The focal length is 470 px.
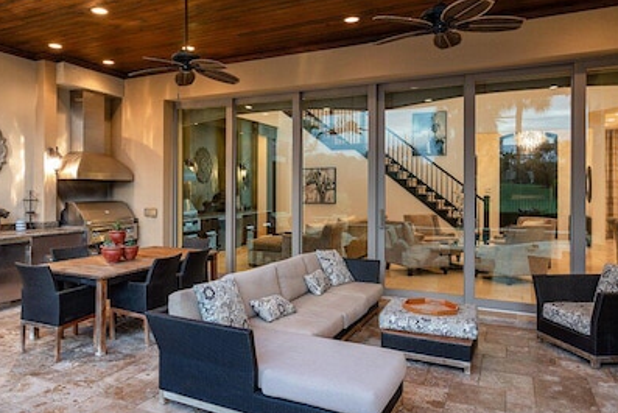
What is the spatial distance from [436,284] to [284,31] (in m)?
3.71

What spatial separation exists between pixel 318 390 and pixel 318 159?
4.39m

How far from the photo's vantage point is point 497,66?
5578 millimetres

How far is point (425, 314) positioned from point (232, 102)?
453cm

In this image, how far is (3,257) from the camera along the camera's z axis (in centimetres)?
549

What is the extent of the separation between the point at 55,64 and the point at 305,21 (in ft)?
12.8

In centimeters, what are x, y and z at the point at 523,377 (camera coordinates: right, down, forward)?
(169, 136, 397)

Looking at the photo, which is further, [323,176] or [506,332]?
[323,176]

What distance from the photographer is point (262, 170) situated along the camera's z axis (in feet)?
23.7

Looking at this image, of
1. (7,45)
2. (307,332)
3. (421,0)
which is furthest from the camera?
(7,45)

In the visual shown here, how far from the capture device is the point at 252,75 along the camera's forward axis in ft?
22.1

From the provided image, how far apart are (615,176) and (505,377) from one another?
2.89 meters

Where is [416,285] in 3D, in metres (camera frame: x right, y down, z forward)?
(1.36, 1.02, 6.29)

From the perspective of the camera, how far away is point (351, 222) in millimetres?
6567

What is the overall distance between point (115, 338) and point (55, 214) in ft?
9.72

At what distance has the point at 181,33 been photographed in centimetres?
579

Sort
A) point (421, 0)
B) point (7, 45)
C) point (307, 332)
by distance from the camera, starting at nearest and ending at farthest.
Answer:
1. point (307, 332)
2. point (421, 0)
3. point (7, 45)

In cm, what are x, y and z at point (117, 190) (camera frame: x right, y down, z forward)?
(-329, -27, 778)

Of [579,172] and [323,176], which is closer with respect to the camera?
[579,172]

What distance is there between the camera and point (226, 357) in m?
2.88

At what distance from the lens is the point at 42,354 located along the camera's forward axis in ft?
13.4

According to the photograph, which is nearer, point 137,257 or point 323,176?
point 137,257

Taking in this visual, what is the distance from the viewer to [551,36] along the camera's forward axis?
17.3ft
